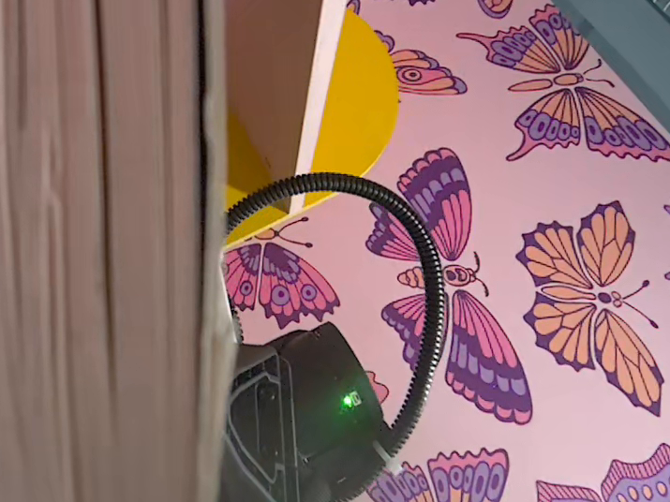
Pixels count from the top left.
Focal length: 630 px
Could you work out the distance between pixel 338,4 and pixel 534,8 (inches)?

32.7 in

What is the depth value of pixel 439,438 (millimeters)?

869 mm

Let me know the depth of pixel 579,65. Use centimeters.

100.7 cm

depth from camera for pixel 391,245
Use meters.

0.913 m

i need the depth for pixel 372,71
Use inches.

22.7 in

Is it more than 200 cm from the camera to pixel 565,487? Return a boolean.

false

